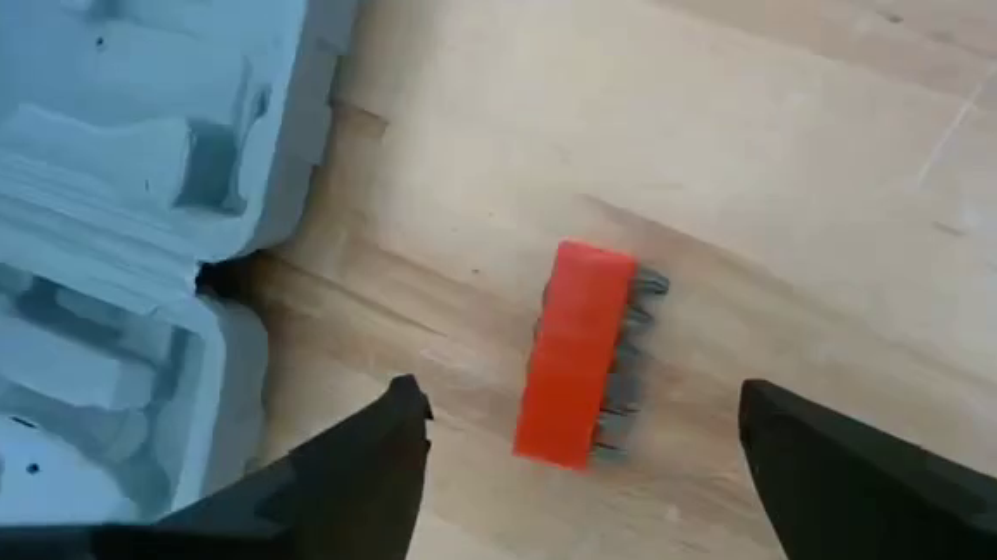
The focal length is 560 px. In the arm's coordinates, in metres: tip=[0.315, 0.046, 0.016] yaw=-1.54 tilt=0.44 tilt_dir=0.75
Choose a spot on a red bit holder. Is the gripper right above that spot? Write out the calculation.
Red bit holder: pixel (591, 317)
Where the gripper would land: (607, 396)
Offset right in the picture ≈ -0.003 m
Offset up in the picture ≈ 0.017 m
Picture right, in the arm's axes = (cos(yaw), sin(yaw)) = (cos(-1.54), sin(-1.54)) = (0.031, -1.000)
Picture up, in the arm's axes = (-sin(yaw), cos(yaw)) = (1.000, 0.031)
Move = offset right × picture right + offset up × picture up = -0.003 × (0.031, -1.000) + 0.017 × (1.000, 0.031) = (0.017, 0.004) m
Target = tip + move = (0.315, 0.046) + (0.017, 0.004) = (0.332, 0.050) m
Length of the move = √(0.017² + 0.004²) = 0.017 m
Lined up (within 0.02 m)? 0.017 < 0.02, so yes
